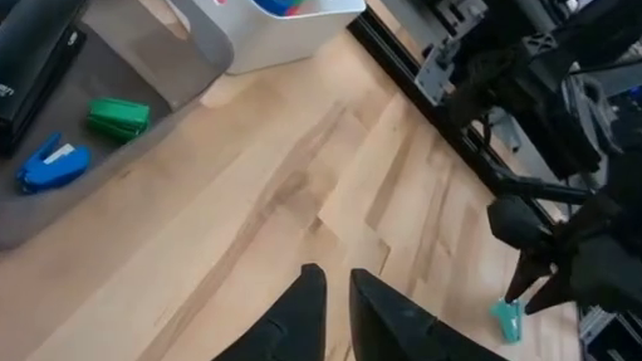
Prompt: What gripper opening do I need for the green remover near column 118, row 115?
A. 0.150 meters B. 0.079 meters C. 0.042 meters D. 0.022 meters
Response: C

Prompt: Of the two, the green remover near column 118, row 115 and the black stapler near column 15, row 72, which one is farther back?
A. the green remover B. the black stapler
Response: A

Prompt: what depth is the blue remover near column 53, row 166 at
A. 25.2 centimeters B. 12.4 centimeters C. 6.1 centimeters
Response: A

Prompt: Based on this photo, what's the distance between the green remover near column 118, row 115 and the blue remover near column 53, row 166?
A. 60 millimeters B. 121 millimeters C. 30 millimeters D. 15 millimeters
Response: A

